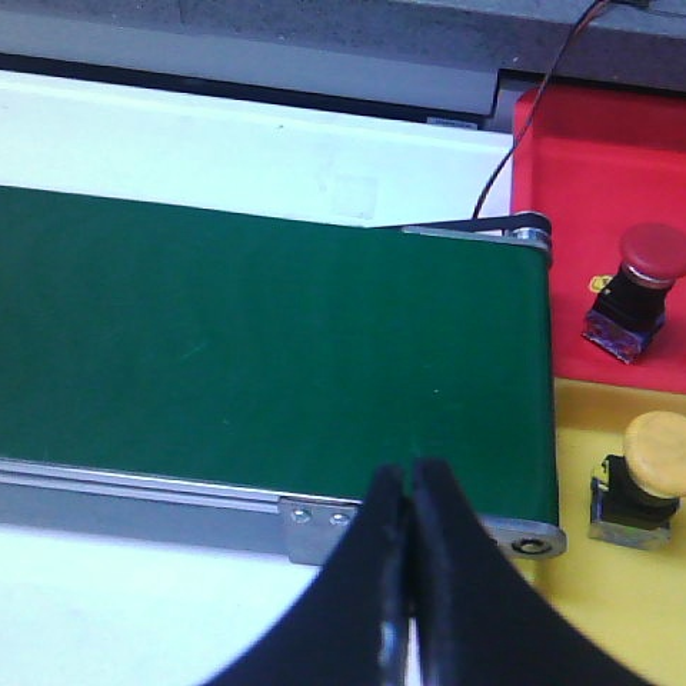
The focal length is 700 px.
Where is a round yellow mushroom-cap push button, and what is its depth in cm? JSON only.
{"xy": [670, 456], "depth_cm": 29.0}
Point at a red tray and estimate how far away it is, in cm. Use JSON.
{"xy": [610, 160], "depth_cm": 52.0}
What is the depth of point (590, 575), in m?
0.335
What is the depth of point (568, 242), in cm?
46.6
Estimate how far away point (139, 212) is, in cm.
36.0
